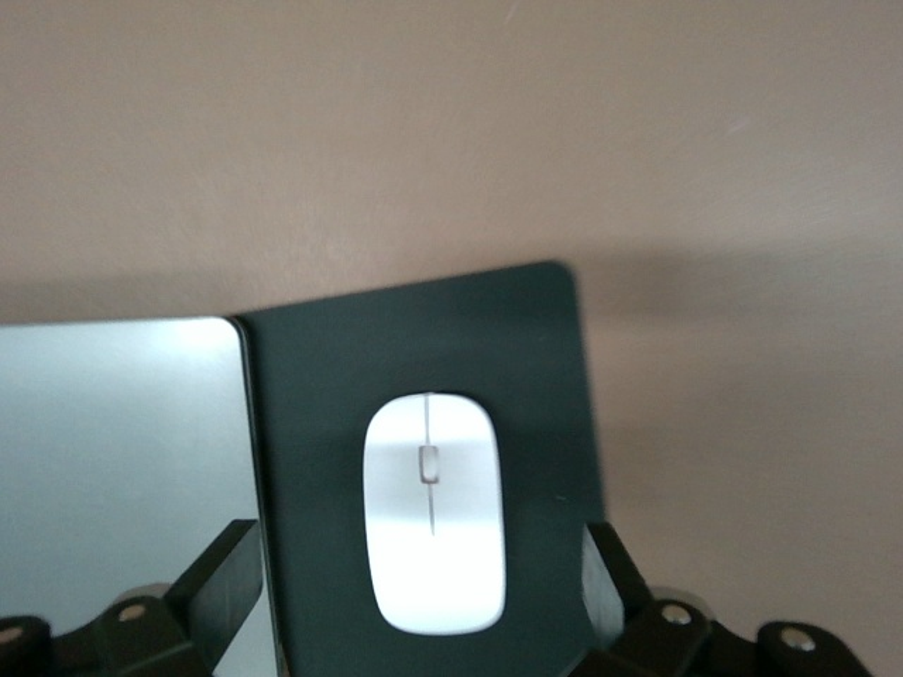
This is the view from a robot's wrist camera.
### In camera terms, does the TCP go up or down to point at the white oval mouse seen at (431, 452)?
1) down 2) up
2

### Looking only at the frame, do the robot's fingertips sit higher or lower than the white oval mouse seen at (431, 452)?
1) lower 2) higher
1

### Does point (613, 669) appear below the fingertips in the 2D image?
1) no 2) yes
2

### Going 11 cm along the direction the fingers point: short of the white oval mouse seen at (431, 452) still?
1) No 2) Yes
1

